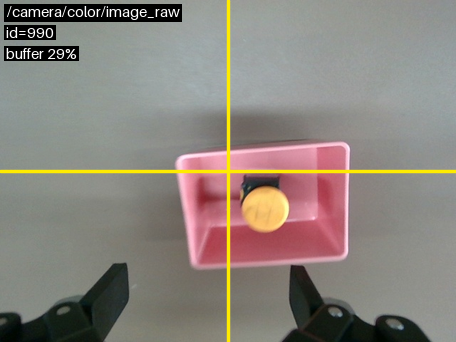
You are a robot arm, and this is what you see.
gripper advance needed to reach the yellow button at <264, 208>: 7.1 cm
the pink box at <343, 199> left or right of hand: right
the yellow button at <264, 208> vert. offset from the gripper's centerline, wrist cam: up: 2.1 cm
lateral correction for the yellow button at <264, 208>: right
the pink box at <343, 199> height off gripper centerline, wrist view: up: 2.5 cm
